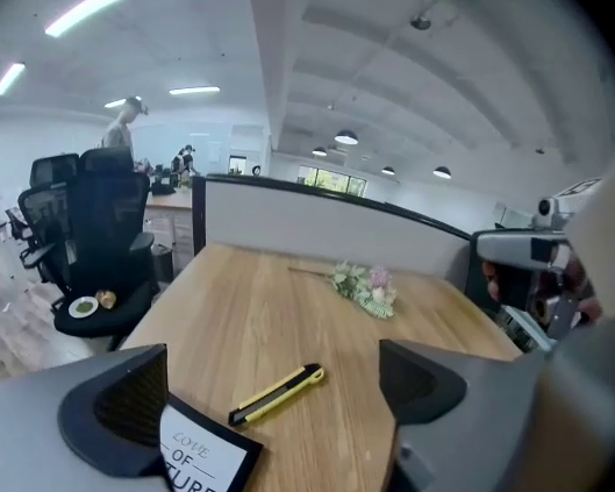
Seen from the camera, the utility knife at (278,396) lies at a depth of 19.4 cm.
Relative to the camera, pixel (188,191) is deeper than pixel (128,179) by 96.3 cm.
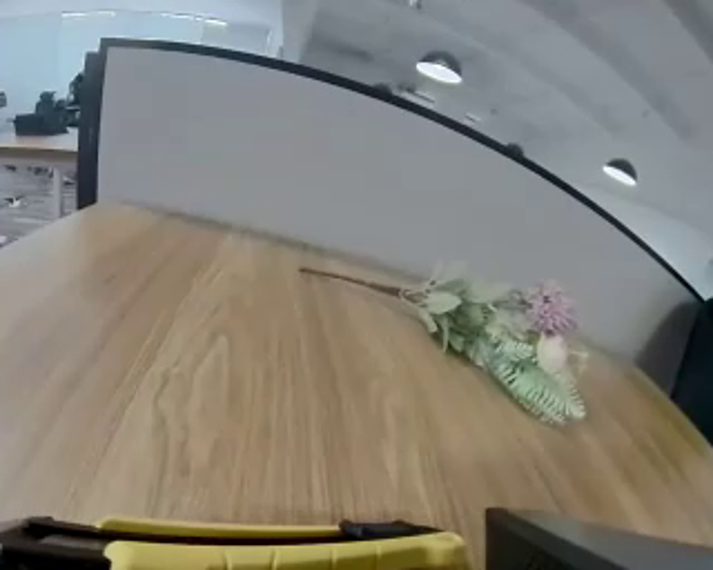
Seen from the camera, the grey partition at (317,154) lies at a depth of 49.8 cm.
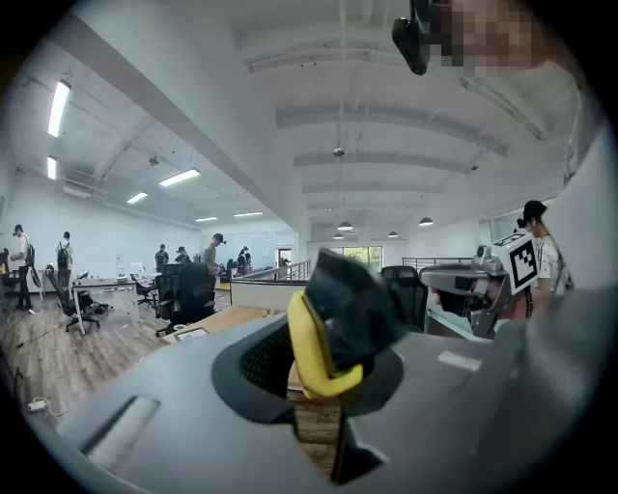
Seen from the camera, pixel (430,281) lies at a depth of 17.5 cm.
